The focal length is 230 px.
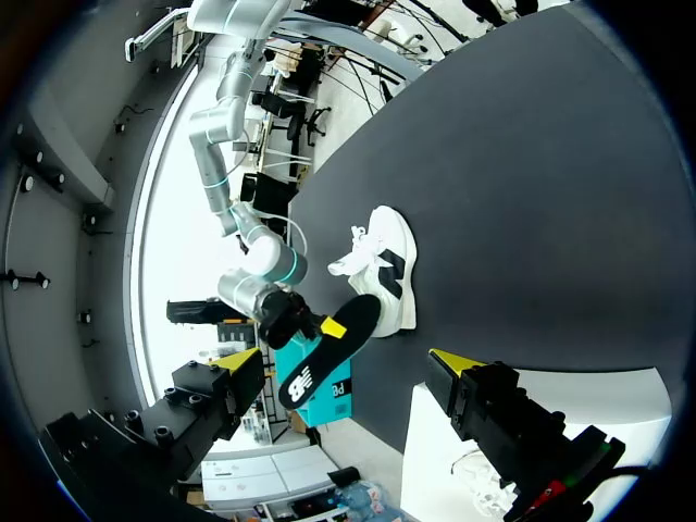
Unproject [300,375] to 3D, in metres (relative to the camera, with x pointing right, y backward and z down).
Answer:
(-0.074, -0.341, 0.178)

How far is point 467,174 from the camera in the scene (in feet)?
1.176

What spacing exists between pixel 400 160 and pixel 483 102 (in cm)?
25.7

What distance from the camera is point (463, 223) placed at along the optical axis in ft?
1.224

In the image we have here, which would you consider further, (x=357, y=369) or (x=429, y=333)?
(x=357, y=369)

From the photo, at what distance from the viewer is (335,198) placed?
0.805m

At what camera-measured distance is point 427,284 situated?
445mm

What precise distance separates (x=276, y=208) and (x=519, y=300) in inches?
102.06

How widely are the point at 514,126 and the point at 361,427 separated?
98.18 inches

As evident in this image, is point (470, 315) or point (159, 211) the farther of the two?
point (159, 211)

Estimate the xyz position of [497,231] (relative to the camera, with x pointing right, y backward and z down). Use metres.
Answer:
(0.249, -0.314, -0.059)

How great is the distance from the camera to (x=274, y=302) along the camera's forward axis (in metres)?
0.439

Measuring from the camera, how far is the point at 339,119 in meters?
2.456

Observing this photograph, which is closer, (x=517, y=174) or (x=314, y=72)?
(x=517, y=174)

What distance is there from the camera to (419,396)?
0.887 ft

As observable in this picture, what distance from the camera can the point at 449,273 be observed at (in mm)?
400

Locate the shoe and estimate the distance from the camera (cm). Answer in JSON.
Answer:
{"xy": [386, 265], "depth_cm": 45.9}

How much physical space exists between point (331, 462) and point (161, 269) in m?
3.703
